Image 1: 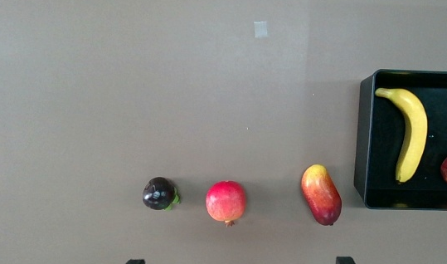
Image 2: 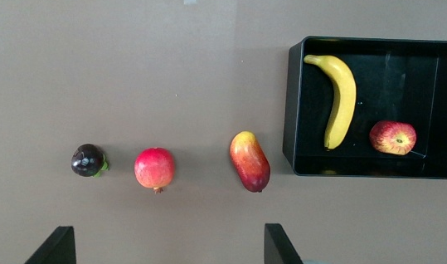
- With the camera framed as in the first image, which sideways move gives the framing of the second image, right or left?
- Right.
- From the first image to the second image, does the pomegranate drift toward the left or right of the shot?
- Left.
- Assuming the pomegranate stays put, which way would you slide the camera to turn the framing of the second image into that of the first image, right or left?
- Left.
